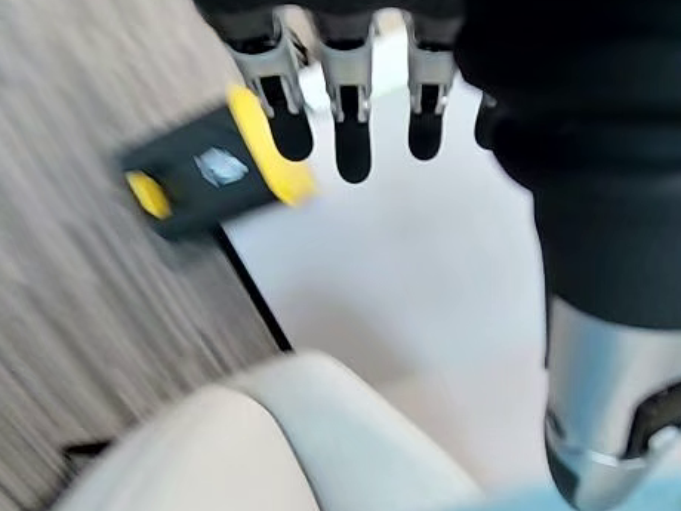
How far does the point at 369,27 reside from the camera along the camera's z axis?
0.445 ft

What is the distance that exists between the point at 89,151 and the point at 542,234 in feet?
4.873

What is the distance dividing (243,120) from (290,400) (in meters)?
0.679

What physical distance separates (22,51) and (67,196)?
1.285 feet

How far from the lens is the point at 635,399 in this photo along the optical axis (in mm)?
62

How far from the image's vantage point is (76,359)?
1054 millimetres

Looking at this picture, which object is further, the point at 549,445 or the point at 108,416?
the point at 108,416

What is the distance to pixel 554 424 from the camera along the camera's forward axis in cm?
7.6

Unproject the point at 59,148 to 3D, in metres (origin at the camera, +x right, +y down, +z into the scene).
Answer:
(-0.688, -0.267, 1.243)

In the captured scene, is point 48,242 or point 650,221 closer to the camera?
point 650,221

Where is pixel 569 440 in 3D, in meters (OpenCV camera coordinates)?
(0.040, 0.032, 0.074)

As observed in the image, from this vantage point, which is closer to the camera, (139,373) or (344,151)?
(344,151)

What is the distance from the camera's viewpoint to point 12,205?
1052 millimetres

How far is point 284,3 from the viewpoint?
0.078 metres

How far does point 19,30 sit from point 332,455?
129.6cm

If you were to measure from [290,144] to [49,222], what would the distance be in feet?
3.719

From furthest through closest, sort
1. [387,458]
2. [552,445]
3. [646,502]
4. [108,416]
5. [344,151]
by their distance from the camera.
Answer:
[108,416] → [387,458] → [344,151] → [646,502] → [552,445]

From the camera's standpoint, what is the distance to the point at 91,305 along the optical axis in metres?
1.141

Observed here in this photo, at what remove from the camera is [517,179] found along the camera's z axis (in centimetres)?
5.8

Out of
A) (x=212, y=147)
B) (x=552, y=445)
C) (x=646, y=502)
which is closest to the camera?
(x=552, y=445)

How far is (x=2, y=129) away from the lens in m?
1.101

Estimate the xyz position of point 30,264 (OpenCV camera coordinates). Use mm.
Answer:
(-631, 18, 1042)

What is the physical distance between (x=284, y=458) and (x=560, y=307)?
90.6 cm
